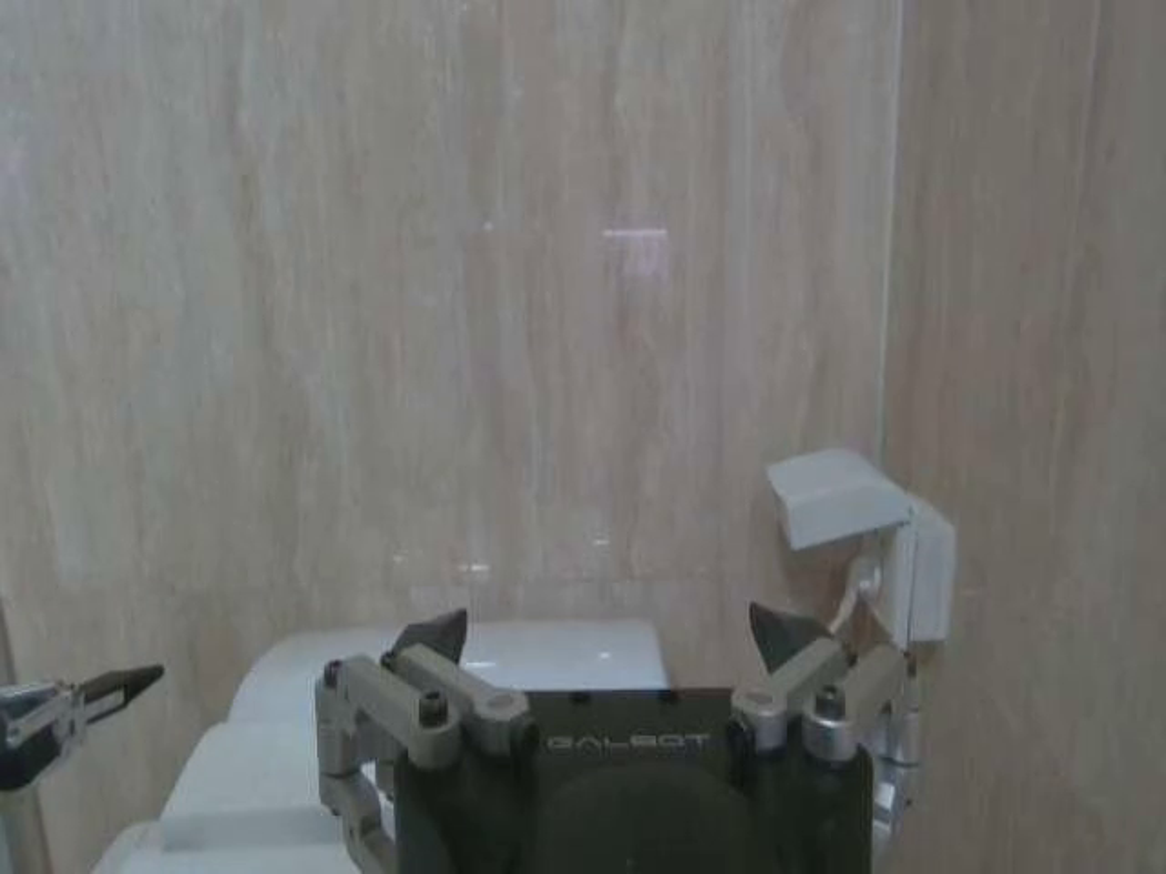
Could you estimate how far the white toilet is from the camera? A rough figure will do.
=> Close to 0.44 metres.
